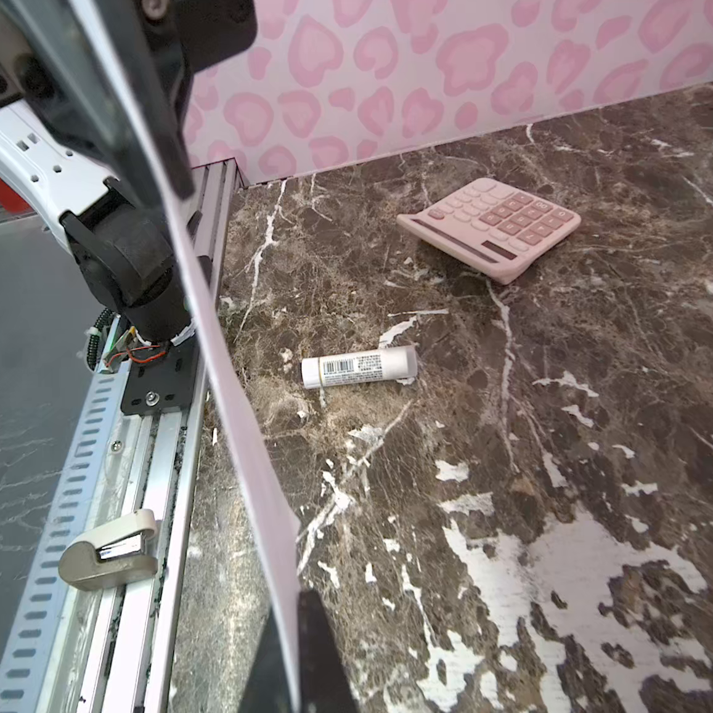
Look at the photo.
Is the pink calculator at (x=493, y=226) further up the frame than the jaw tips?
yes
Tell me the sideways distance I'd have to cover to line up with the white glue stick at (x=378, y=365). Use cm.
right: 7.3 centimetres
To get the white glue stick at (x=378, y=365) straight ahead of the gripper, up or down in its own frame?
down
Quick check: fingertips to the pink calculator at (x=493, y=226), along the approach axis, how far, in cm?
35.0 centimetres
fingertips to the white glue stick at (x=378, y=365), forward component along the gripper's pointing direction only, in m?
0.239 metres
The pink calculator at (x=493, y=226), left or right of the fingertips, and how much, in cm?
right: 20.0 centimetres
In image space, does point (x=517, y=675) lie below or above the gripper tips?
below
